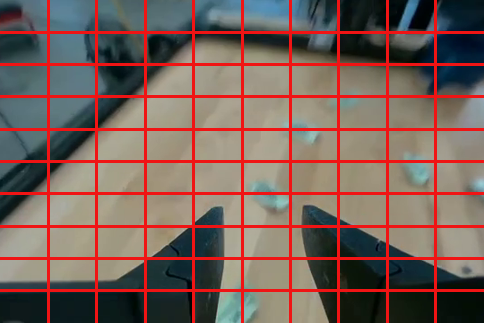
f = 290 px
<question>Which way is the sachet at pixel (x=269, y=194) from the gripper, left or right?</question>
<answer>Right</answer>
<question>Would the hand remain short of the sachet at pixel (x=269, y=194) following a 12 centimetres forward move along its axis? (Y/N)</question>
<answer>Y</answer>
